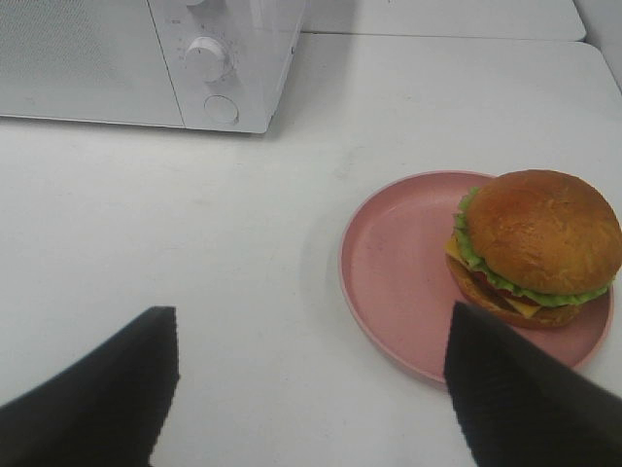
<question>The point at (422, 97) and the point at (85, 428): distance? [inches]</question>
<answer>about 22.4in</answer>
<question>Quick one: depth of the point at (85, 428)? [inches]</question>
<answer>about 2.9in</answer>
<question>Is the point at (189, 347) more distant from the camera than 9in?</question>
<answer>yes</answer>
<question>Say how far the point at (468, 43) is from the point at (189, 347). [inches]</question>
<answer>about 21.1in</answer>
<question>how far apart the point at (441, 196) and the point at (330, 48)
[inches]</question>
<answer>about 12.2in</answer>
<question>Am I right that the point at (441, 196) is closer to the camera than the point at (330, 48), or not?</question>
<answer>yes</answer>
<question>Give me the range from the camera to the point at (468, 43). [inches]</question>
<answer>about 26.1in</answer>
